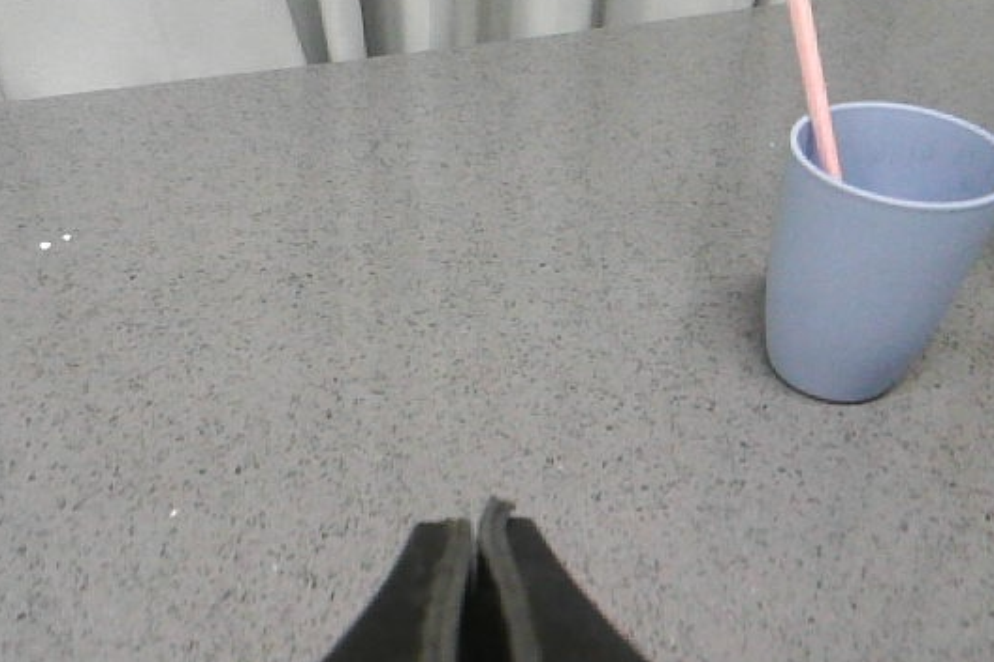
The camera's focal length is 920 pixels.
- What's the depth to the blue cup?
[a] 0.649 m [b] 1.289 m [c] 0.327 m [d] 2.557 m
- c
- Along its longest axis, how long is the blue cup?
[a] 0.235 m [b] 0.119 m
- b
